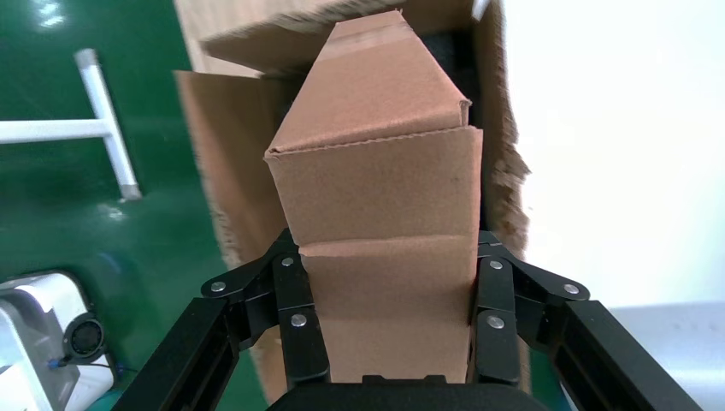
1. How far back from the lens is pixel (633, 231), in mm? A rough figure will do. Answer in a sentence.
Pixel (633, 231) has a depth from the camera of 516 mm.
2. Camera-to-pixel (642, 316) range, in mm? A rough figure will do. Answer in a sentence.
Pixel (642, 316) lies at roughly 559 mm from the camera.
3. Depth reading at pixel (652, 241), in mm? A rough figure will do. Answer in a sentence.
The photo places pixel (652, 241) at a depth of 516 mm.
4. Are the camera and pixel (628, 298) more than 1000 mm apart? Yes or no?
no
